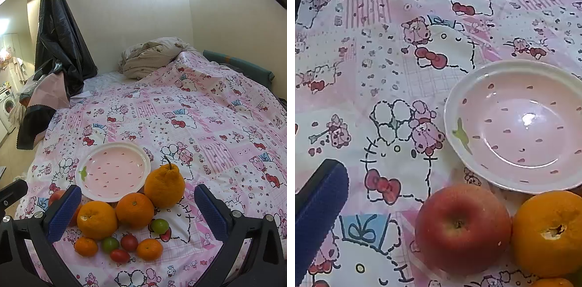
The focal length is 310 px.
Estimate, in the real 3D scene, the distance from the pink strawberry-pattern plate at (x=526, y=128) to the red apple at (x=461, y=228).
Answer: 0.182m.
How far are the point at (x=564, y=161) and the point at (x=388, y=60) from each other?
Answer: 0.283m.
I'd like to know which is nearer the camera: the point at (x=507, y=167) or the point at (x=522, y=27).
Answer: The point at (x=507, y=167).
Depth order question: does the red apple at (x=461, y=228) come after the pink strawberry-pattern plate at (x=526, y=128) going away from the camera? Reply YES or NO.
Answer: NO.
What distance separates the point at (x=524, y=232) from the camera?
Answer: 0.242m.
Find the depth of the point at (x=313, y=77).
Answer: 0.417m.
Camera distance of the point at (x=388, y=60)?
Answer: 0.436m.
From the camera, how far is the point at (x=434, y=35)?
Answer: 0.461m.
